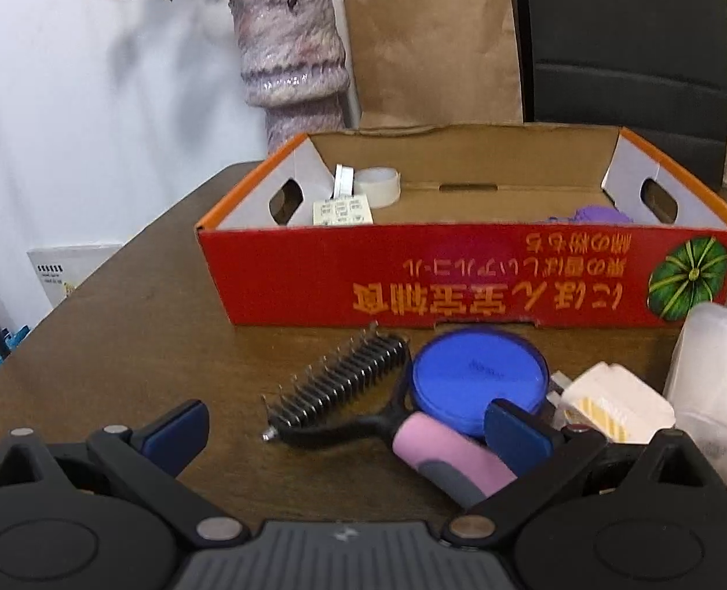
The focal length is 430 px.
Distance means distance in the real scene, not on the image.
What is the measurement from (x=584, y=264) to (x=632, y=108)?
31.1 centimetres

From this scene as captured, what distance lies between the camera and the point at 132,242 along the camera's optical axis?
1.387ft

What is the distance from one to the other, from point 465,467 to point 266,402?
0.366ft

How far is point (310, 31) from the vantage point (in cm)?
42.0

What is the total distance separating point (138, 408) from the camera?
0.219 meters

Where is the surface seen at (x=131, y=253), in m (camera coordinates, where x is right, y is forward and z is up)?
(-0.238, 0.397, 0.043)

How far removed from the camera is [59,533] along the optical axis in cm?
4.6

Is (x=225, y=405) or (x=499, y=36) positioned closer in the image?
(x=225, y=405)

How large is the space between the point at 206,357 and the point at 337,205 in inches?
6.75

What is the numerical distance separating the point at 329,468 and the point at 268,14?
453 mm

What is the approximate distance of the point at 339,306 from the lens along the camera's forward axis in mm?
249

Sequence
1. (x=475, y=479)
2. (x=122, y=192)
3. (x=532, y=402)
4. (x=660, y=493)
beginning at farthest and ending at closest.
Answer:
1. (x=122, y=192)
2. (x=532, y=402)
3. (x=475, y=479)
4. (x=660, y=493)

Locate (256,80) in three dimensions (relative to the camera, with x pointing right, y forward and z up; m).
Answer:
(-0.123, 0.451, 0.251)

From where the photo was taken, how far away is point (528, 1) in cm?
35.2

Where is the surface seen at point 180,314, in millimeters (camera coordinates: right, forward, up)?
(-132, 293, -14)

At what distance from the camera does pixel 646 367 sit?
0.656 ft

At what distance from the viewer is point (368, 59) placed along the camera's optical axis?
1.570ft

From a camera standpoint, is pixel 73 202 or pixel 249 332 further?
pixel 73 202

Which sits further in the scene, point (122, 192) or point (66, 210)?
point (66, 210)

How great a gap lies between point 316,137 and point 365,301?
242 mm

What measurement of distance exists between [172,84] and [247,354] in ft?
1.866

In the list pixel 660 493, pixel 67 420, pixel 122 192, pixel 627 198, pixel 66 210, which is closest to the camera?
pixel 660 493

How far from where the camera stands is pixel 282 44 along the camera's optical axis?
16.44 inches
